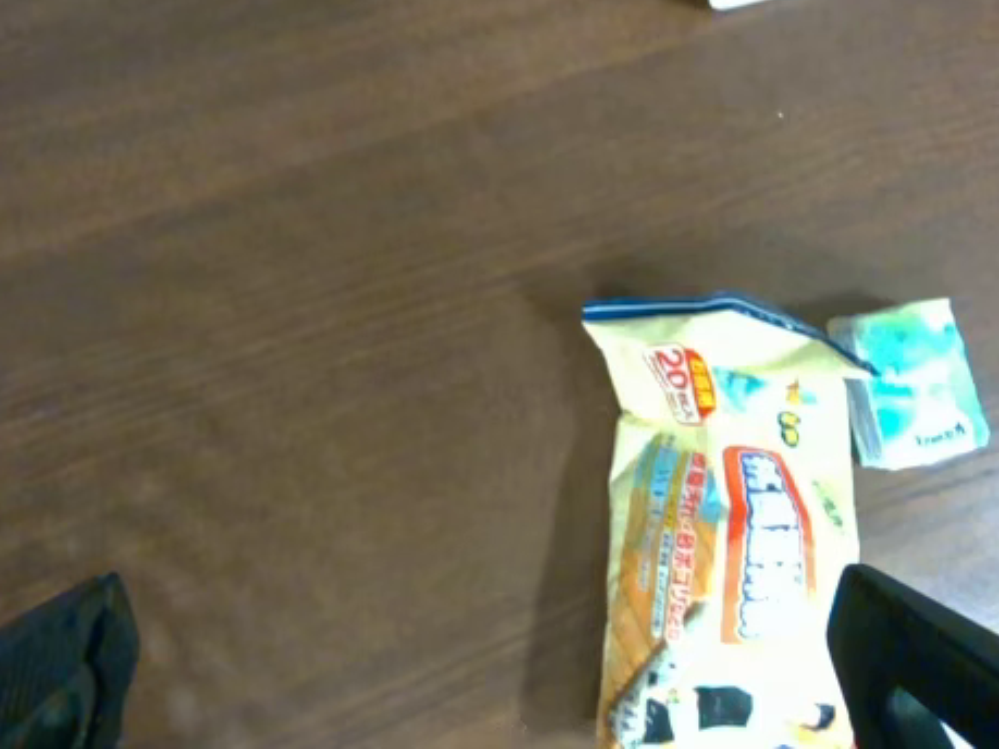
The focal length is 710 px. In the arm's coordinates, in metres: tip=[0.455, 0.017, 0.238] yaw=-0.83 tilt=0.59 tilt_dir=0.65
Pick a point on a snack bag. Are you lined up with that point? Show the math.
Snack bag: at (734, 523)
Spot straight below the gripper: (455, 497)
Error right in the picture ≈ 0.116 m
Error up in the picture ≈ -0.007 m
Picture right, in the arm's axes = (cos(yaw), sin(yaw)) = (cos(-0.83), sin(-0.83)) = (0.675, -0.738)
Picture up, in the arm's axes = (-sin(yaw), cos(yaw)) = (0.738, 0.675)
Move = error right × picture right + error up × picture up = 0.116 × (0.675, -0.738) + (-0.007) × (0.738, 0.675) = (0.073, -0.090) m
New position = tip + move = (0.455, 0.017) + (0.073, -0.090) = (0.528, -0.073) m
Distance to move = √(0.073² + (-0.090)²) = 0.116 m
Lined up (within 0.02 m)? 0.116 ≥ 0.02, so no
